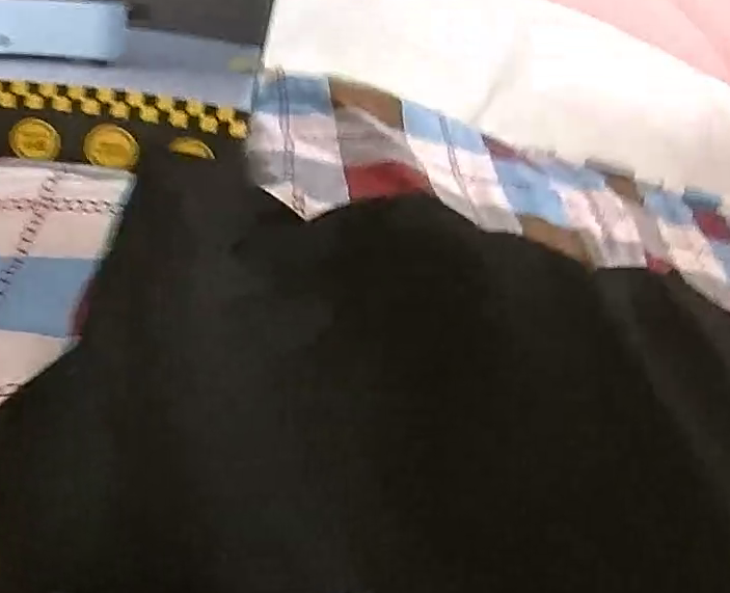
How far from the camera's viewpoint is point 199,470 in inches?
7.57

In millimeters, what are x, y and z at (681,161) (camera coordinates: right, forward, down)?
(397, 712, -183)

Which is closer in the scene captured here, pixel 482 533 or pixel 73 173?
pixel 482 533

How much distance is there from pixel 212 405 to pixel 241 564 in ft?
0.199

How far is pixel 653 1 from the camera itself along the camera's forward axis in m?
0.590

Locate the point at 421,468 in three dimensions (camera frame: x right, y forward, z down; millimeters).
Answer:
(21, 220, 60)

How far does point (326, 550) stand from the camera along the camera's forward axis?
18.6 cm

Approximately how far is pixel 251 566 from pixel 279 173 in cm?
31.4

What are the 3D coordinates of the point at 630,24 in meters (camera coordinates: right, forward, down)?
(0.299, 0.604, -0.302)

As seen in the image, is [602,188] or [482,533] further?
[602,188]

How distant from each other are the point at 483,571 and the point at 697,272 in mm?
543

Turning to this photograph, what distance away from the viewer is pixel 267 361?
0.239 meters

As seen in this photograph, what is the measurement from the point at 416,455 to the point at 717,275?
56.6 centimetres

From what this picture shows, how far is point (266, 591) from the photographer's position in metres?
0.168

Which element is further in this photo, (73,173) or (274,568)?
(73,173)

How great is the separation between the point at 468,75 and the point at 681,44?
26.6 centimetres

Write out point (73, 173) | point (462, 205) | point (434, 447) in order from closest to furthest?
point (434, 447), point (73, 173), point (462, 205)

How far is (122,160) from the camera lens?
1.322 ft

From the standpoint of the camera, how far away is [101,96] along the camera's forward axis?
37.3 cm

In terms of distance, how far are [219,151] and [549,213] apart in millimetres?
298

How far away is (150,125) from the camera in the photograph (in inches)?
15.42

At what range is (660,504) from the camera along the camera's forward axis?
22.6 cm

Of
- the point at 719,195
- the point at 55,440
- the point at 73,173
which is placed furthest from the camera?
the point at 719,195
